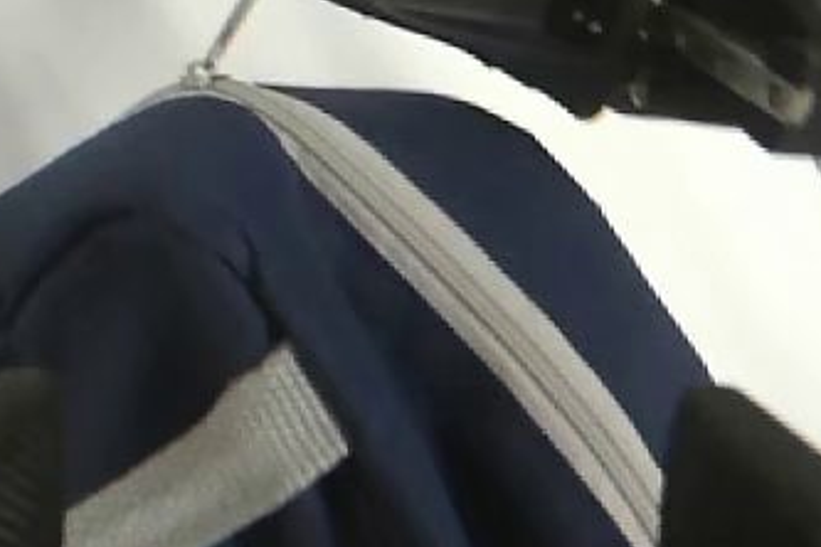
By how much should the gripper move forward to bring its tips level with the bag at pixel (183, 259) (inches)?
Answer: 2.8 inches
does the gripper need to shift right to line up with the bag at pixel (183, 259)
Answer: No
